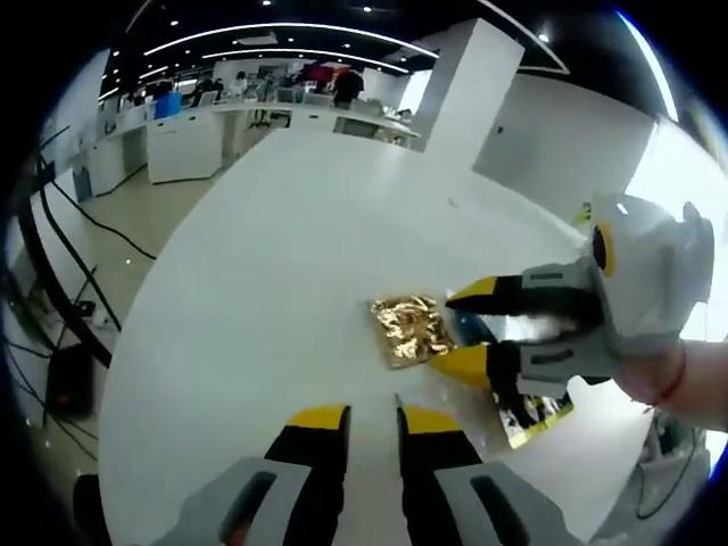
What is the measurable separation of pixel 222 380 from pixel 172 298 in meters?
0.09

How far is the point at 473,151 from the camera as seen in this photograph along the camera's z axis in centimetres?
223.5

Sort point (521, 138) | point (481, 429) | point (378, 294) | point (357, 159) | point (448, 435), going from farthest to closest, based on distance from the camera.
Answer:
1. point (521, 138)
2. point (357, 159)
3. point (378, 294)
4. point (481, 429)
5. point (448, 435)

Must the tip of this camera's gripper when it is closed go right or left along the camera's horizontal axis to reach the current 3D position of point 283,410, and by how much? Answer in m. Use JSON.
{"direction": "left", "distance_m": 0.052}

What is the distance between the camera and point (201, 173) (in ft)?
5.66

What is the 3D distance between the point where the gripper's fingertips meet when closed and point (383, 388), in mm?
33

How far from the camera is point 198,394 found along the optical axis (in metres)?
0.11

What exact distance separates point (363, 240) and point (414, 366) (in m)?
0.16

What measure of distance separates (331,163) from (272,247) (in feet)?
1.09

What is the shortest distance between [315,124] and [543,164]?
245.3 cm

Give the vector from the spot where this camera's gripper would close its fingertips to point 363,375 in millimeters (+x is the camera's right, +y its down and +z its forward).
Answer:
(-5, 4, 32)

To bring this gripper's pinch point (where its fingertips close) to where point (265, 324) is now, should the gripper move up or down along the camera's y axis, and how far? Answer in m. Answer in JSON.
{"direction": "up", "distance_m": 0.029}

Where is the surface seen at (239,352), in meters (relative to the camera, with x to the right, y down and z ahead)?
(-0.091, 0.038, 0.141)

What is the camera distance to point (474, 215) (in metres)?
0.46

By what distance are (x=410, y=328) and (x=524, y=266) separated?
299 mm

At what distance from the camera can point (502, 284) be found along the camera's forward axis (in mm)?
165

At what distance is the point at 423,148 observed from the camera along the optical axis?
219.9 centimetres

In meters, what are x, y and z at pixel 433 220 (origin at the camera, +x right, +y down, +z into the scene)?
(0.095, -0.121, 0.368)

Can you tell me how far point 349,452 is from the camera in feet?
0.39

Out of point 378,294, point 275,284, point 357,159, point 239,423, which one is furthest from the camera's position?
point 357,159

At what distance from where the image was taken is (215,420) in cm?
10.5

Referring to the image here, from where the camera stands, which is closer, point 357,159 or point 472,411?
point 472,411

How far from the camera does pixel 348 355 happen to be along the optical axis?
165mm

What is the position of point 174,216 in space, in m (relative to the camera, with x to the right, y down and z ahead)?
(-1.555, -0.607, 1.312)

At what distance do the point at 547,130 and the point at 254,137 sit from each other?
4018 millimetres

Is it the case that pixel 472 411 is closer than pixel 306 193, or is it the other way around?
pixel 472 411

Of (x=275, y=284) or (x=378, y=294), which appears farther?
(x=378, y=294)
